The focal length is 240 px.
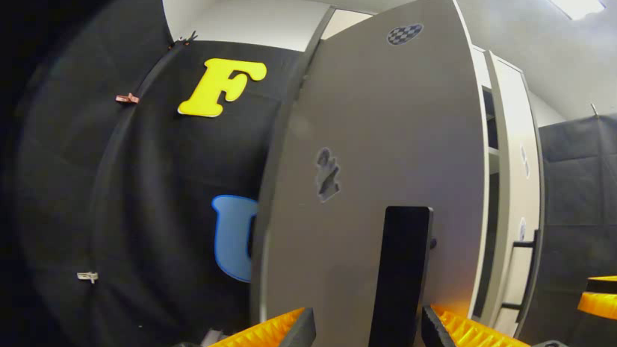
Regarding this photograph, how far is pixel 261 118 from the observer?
818mm

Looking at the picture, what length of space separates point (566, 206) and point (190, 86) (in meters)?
1.713

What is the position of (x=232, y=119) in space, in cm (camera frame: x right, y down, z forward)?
(-27.1, -21.3, 79.2)

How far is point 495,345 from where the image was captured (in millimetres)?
53

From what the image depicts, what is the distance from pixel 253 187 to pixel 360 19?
623 millimetres

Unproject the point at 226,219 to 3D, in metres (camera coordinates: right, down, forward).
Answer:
(-0.270, 0.156, 0.730)

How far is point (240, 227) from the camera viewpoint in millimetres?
735

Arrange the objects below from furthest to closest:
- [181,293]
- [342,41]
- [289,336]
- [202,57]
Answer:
[202,57] > [181,293] > [342,41] > [289,336]

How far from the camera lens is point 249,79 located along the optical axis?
835mm

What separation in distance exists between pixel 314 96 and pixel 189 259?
67.6cm

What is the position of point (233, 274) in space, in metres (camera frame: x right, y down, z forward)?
(-0.266, 0.360, 0.696)

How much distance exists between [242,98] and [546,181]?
145.9 cm

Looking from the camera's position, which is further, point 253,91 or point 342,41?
point 253,91

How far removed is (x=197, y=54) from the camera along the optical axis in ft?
2.618

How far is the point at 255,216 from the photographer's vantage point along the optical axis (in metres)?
0.753

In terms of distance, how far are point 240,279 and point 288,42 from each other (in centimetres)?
107.5

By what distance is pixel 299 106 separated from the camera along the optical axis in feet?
1.189

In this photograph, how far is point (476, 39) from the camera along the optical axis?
4.190 ft

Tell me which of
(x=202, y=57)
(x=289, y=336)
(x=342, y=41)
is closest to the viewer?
(x=289, y=336)

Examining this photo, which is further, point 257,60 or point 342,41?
point 257,60

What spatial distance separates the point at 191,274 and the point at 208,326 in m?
0.221

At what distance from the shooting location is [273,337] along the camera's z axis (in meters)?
0.095
